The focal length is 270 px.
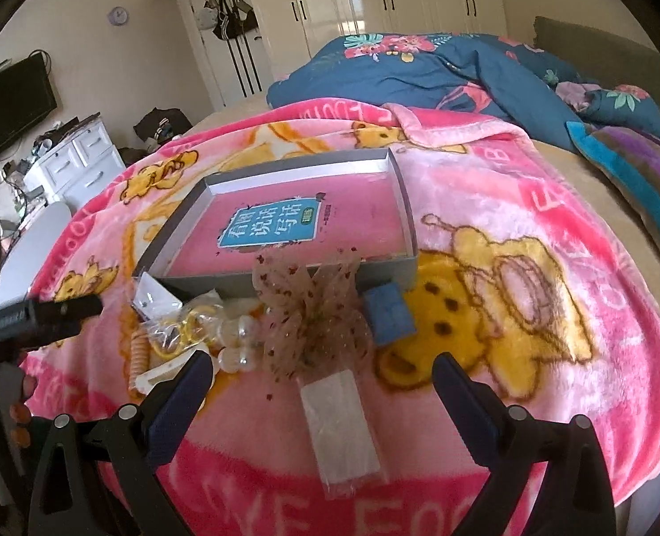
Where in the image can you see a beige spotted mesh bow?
(313, 304)

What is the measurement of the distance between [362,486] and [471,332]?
137mm

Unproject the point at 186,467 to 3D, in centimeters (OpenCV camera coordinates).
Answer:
(-10.7, 14.8, 14.2)

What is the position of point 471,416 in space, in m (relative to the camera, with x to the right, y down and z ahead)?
(0.047, 0.048, 0.071)

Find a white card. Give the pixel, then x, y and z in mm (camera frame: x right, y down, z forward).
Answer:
(345, 436), at (10, 100, 140)

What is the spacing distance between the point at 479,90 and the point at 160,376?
2.451 feet

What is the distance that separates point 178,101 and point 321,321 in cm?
308.1

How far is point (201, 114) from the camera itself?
258.0 cm

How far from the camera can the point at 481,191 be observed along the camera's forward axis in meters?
0.301

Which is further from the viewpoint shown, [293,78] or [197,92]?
[197,92]

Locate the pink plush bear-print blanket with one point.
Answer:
(547, 387)

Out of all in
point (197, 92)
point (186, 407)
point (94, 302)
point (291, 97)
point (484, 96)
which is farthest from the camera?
point (197, 92)

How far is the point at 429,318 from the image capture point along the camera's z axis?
0.206m

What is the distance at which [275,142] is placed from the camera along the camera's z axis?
54.1 cm

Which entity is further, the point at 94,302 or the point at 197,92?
the point at 197,92

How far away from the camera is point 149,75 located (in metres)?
1.639

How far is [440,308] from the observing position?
210 mm

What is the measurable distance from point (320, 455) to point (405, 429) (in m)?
0.056

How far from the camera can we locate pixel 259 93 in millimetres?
1329

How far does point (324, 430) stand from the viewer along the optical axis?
0.488 feet
